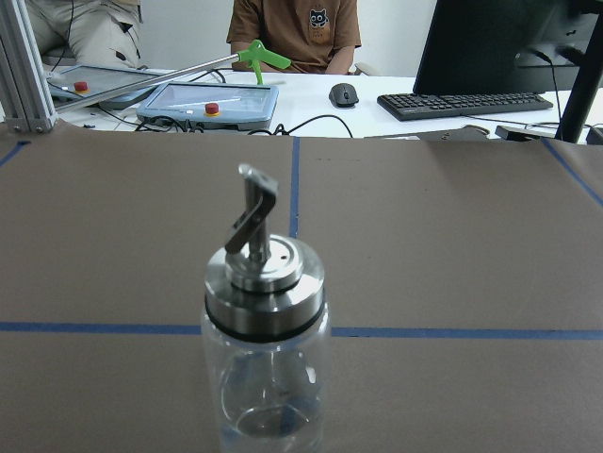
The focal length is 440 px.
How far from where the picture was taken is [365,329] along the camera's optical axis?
1.237 ft

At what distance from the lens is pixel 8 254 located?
0.439 m

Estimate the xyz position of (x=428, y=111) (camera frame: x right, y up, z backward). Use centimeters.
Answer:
(30.1, 27.1, -104.5)

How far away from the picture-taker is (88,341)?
1.164 ft

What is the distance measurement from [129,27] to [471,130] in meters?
1.225

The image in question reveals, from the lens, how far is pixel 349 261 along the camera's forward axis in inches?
17.70

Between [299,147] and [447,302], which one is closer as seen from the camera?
[447,302]

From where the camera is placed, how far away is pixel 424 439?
0.982 feet

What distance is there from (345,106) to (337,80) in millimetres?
216

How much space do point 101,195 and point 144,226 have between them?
3.57 inches

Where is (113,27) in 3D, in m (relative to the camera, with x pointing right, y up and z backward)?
(-0.623, 0.649, -1.432)

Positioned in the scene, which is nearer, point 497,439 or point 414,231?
point 497,439

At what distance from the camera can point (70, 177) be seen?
22.25 inches

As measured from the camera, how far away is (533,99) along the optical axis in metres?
1.144

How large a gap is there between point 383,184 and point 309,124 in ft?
1.534

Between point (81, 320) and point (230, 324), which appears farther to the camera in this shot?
point (81, 320)

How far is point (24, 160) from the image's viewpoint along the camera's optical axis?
597mm

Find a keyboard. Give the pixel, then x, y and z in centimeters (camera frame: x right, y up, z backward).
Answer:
[463,104], at (40.3, 30.3, -109.5)
